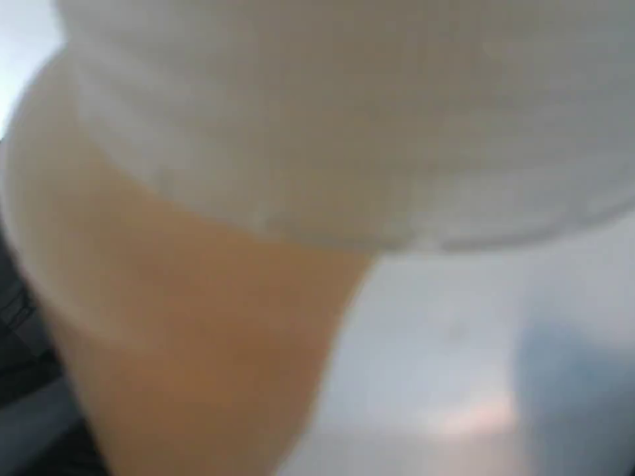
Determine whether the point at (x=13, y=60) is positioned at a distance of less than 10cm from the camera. no
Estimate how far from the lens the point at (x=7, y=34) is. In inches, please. about 11.7in
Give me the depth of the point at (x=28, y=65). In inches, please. about 12.7in
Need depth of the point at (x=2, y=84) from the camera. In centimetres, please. about 31.3cm
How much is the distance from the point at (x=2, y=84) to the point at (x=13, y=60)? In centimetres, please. about 1.3cm
